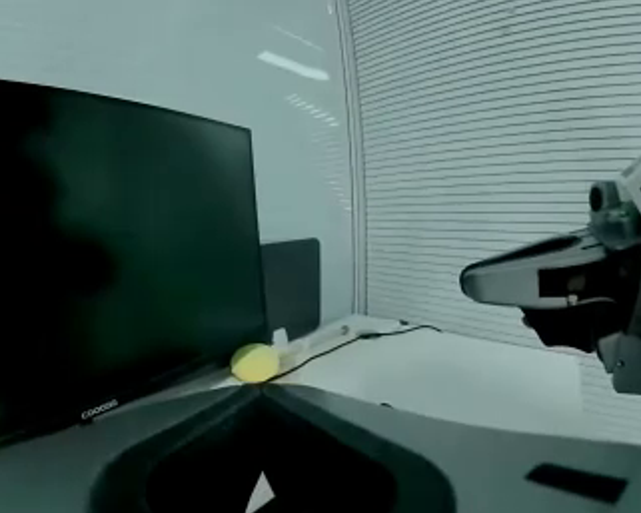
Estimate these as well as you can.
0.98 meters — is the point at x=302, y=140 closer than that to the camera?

Yes.

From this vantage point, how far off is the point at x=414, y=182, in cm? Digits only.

83.5

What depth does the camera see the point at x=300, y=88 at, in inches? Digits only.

28.9

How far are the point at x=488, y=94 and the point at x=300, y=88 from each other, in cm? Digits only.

48.3

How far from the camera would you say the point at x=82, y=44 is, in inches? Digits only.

13.3

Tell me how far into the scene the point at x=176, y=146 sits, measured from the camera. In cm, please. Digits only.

35.9

